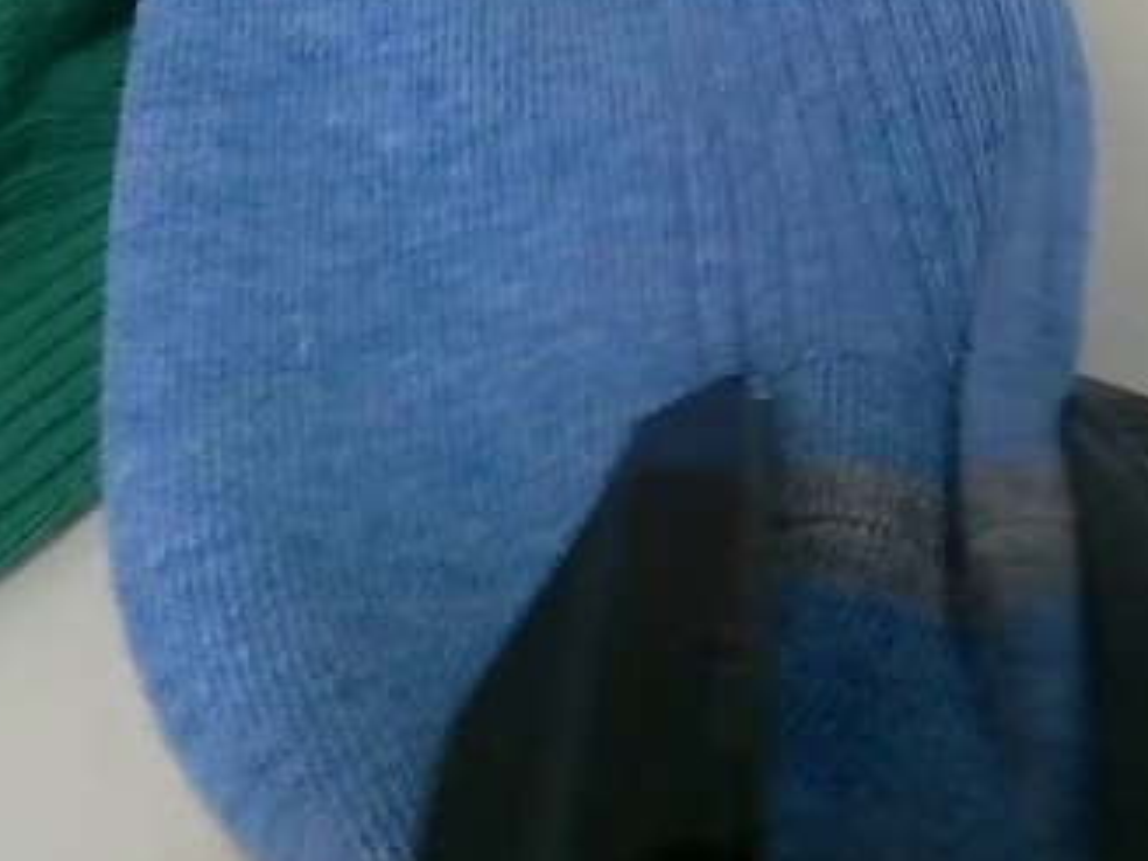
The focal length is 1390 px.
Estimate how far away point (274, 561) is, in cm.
9.4
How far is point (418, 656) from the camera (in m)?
0.090
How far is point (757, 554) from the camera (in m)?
0.073
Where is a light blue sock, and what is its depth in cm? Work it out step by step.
Location: (607, 40)
Edges: (113, 248), (1083, 248)
Span in pixels = 1083 - 113 = 970 px
True span: about 7.5 cm
Depth = focal length * true span / span in pixels = 1390 * 7.5 / 970 = 10.7 cm
